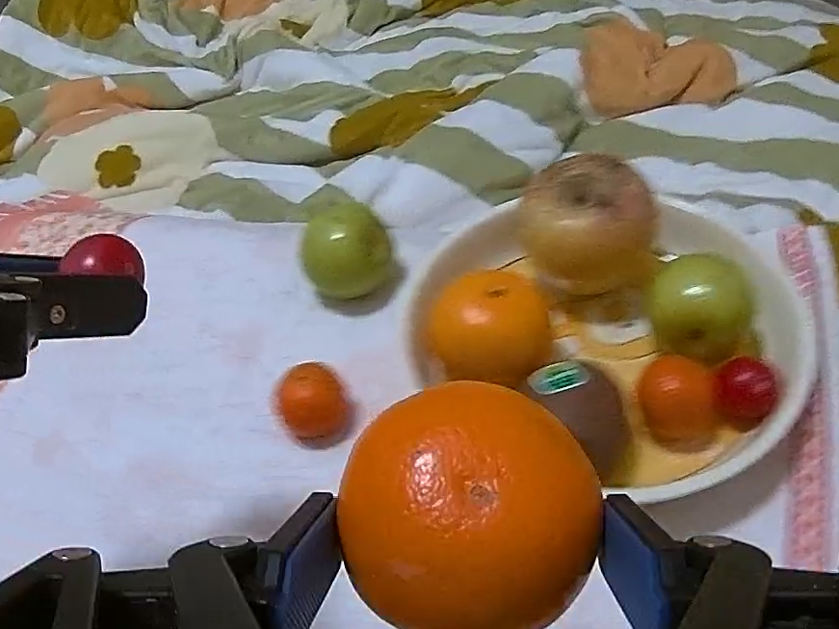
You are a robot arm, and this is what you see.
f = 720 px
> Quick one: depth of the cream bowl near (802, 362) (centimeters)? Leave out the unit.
30.2
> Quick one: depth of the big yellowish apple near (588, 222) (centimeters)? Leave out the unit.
33.8
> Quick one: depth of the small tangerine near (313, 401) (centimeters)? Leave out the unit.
33.1
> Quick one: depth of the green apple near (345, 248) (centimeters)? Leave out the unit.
38.2
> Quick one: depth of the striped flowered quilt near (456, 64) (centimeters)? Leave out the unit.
94.8
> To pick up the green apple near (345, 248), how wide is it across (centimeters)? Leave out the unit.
5.2
